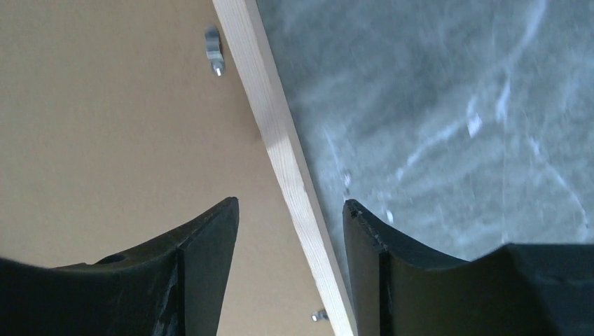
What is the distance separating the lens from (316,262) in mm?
202

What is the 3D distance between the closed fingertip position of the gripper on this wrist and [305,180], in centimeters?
3.6

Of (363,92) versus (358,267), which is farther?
(363,92)

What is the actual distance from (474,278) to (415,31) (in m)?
0.142

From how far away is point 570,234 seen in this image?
0.191 metres

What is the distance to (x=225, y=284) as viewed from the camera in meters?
0.125

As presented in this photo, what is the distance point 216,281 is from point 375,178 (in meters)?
0.116

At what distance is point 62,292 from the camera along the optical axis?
0.045 metres

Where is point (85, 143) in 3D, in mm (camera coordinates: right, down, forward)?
(-139, -15, 193)

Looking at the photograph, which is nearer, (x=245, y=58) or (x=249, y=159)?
(x=245, y=58)

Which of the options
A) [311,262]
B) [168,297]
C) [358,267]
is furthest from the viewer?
[311,262]

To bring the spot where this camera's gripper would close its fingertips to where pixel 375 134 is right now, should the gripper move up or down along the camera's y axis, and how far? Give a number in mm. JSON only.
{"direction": "up", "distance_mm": 37}

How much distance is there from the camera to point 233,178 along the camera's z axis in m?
0.191

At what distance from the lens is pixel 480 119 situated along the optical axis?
16.7 cm

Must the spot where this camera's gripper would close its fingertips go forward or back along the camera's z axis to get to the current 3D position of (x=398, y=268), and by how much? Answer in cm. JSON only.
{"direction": "back", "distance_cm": 8.4}

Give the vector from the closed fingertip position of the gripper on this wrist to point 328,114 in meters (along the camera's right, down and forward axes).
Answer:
(0.021, -0.049, 0.027)

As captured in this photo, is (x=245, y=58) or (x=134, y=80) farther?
(x=134, y=80)

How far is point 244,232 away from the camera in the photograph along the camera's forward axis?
0.684ft

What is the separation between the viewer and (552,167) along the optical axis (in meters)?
0.174

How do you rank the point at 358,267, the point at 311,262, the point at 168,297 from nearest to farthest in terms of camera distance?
the point at 168,297 < the point at 358,267 < the point at 311,262

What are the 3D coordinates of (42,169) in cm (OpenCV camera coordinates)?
(-17.9, 0.2, 20.6)

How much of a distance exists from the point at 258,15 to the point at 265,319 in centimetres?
22.2

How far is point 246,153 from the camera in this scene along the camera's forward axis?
0.599 ft

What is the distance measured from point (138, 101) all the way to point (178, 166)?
4.4 centimetres

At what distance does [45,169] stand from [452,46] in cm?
26.6

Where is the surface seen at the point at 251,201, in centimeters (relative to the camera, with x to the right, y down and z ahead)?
(-3.3, 2.3, 19.7)

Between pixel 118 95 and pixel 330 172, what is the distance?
13.4cm
